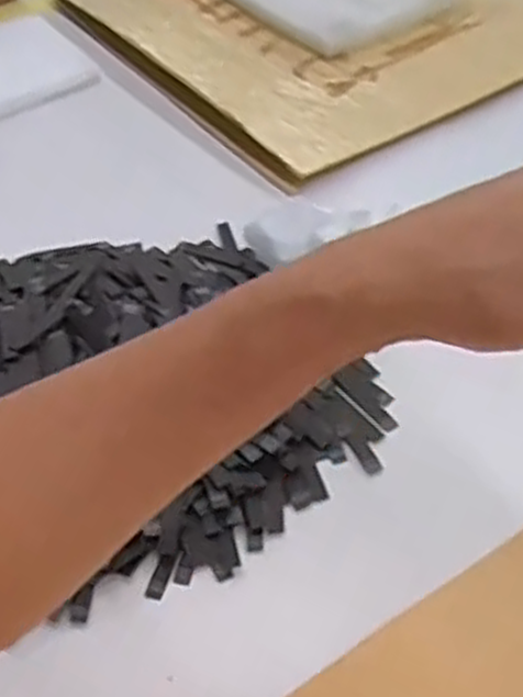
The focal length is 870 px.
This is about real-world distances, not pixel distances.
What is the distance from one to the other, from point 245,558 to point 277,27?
1.781ft

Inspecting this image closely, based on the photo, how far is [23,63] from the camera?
2.632 feet

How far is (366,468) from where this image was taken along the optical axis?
49.3 centimetres

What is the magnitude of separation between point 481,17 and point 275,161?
28.2 centimetres

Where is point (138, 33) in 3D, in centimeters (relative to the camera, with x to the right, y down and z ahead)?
(-11.4, -29.4, 83.1)

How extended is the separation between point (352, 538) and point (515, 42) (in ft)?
1.696

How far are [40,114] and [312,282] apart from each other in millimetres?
576

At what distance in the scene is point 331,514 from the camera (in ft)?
1.564

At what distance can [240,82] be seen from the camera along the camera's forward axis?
2.488ft

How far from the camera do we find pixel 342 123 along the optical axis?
2.341ft

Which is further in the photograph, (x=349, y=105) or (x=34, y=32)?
(x=34, y=32)

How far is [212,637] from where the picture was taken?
1.433 feet

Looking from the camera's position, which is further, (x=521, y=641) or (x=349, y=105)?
(x=349, y=105)

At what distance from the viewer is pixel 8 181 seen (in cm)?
78.7

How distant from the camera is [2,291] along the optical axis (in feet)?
1.977

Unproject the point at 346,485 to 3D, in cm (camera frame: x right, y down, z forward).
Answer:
(4.8, 7.7, 48.7)

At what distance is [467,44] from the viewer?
786mm

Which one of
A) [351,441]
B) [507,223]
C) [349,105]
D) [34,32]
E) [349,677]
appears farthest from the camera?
[34,32]

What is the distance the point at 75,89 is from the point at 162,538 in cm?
49.2

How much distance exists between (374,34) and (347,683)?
590mm

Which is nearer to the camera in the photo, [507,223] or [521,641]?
[507,223]

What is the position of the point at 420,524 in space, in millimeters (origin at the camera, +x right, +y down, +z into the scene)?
(87, 97, 474)

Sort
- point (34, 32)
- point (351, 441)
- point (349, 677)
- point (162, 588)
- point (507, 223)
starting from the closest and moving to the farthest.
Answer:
point (507, 223), point (349, 677), point (162, 588), point (351, 441), point (34, 32)
